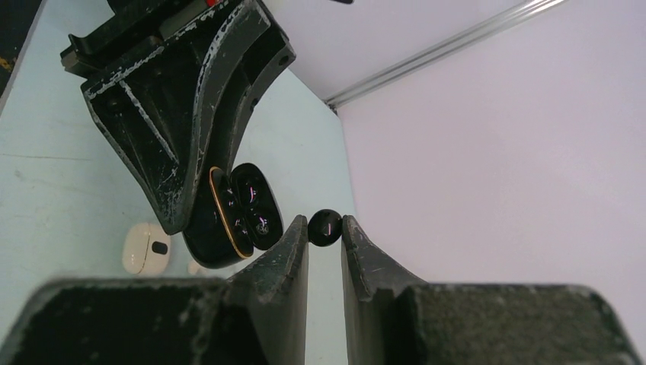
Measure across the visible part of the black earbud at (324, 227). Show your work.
True size: about 1.6 cm
Edges: (324, 209), (324, 246)
Size in pixels = 246 - 209 = 37 px
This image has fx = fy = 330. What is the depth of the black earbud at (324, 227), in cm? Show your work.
Depth = focal length * true size / size in pixels = 330 * 1.6 / 37 = 14.3 cm
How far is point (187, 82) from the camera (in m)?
0.166
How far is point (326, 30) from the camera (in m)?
0.804
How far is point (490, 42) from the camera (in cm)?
82.3
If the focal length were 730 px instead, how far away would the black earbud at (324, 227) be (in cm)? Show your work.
Depth = focal length * true size / size in pixels = 730 * 1.6 / 37 = 31.6 cm
